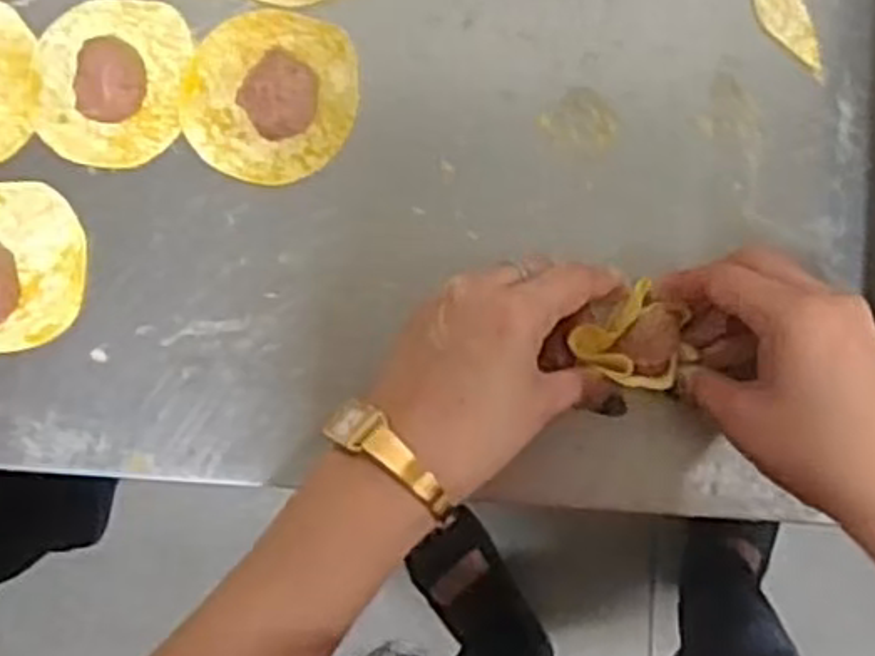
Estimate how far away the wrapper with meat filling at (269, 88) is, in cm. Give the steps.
Edges: (182, 98), (359, 98)
Actual span ≈ 8.3 cm
Span in the image = 359 - 182 = 177 px
Focal length ≈ 1060 px
Distance = focal length · actual span / span in the image = 1060 · 8.3 / 177 = 49.7 cm
